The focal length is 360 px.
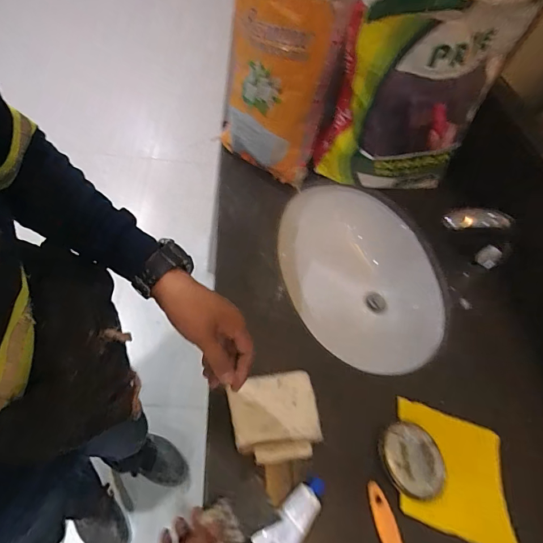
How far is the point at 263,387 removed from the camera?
584mm

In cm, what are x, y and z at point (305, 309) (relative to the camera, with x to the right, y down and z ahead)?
(6.9, 7.5, 84.0)

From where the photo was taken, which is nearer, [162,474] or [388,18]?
[388,18]

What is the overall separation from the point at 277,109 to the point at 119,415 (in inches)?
22.73

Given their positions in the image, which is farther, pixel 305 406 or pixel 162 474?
pixel 162 474

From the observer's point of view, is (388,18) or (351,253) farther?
(351,253)

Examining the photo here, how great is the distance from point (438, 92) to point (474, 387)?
54.1 cm

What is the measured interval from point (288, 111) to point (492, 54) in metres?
0.36

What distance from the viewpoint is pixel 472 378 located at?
0.77 meters

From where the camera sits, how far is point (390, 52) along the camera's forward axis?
1.851 feet

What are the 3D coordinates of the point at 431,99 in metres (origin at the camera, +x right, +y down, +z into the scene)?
(0.271, -0.298, 0.612)

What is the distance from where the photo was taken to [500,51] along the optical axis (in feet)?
2.04

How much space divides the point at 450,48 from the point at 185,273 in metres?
0.52

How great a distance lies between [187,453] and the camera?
127.0 cm

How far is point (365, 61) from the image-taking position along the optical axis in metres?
0.60

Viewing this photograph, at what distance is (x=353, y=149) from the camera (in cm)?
76.1

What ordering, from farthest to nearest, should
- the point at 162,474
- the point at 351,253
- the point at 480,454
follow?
the point at 162,474 > the point at 351,253 > the point at 480,454

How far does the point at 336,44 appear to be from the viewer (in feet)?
2.00

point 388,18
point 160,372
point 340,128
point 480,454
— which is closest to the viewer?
point 388,18

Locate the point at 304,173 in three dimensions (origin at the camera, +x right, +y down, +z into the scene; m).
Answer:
(0.073, -0.234, 0.827)

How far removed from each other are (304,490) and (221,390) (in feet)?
0.59

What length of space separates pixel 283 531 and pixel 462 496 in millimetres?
257

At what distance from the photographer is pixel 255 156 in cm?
78.6
